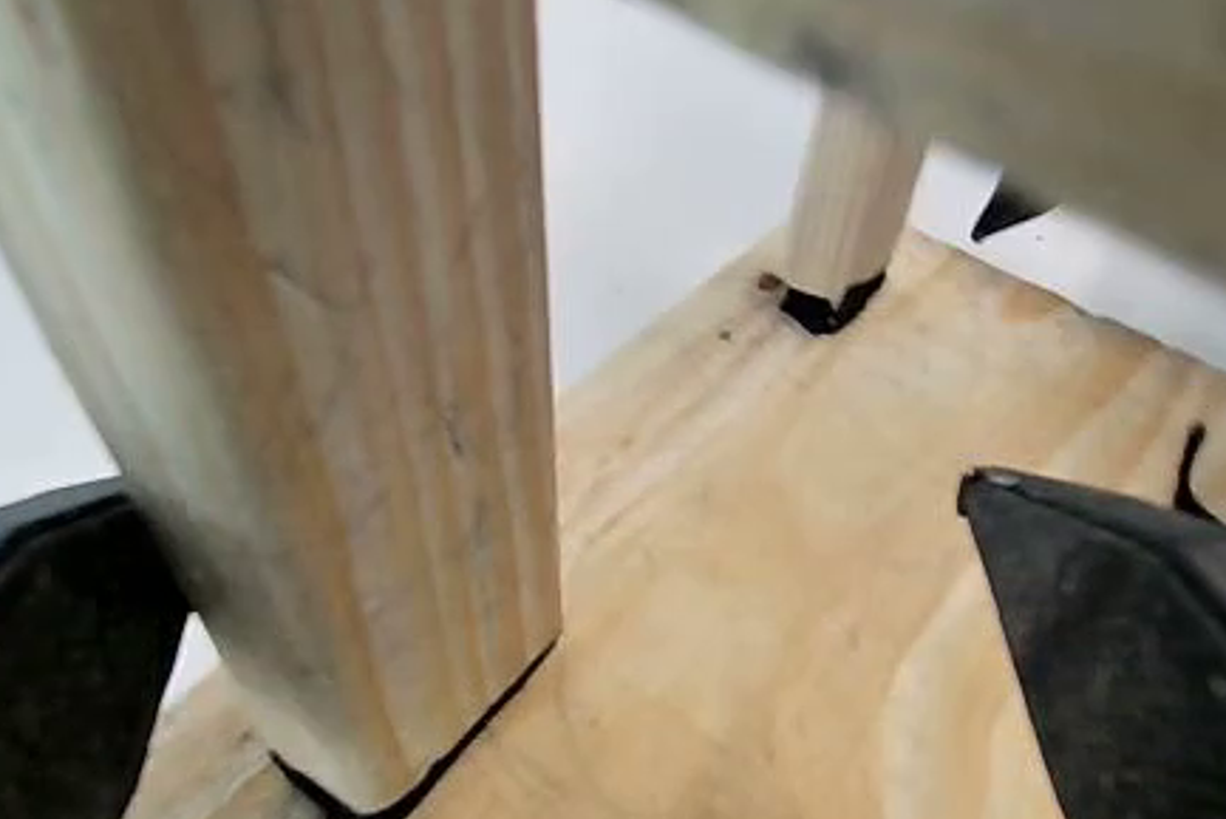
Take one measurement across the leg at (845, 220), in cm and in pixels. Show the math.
True size: about 2.6 cm
Opposite edges: (794, 206), (898, 235)
Size in pixels = sqrt((898 - 794)^2 + (235 - 206)^2) = 108 px
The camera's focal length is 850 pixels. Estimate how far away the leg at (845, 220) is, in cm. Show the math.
Depth = focal length * true size / size in pixels = 850 * 2.6 / 108 = 20.5 cm
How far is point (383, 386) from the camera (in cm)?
7.4
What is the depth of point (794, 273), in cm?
20.7
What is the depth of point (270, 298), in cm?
6.2
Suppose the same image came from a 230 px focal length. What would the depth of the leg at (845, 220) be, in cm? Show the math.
Depth = focal length * true size / size in pixels = 230 * 2.6 / 108 = 5.5 cm
